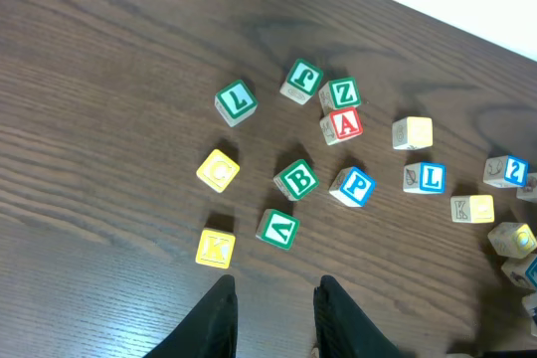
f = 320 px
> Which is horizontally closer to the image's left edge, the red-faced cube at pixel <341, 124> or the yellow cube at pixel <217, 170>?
the yellow cube
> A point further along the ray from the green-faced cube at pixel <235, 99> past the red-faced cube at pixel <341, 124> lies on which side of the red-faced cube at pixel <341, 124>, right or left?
right
